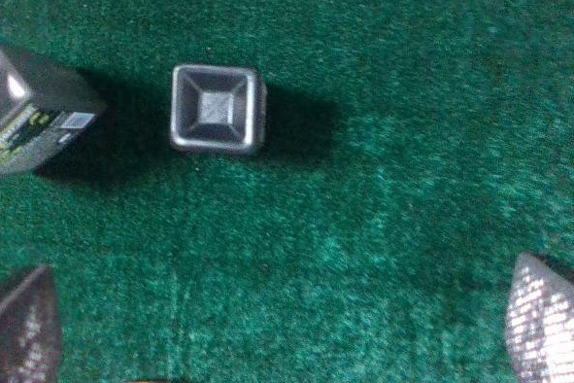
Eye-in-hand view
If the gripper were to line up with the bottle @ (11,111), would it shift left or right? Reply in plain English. Confirmed: left.
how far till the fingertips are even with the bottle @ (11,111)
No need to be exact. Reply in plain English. 5 inches from the fingertips.
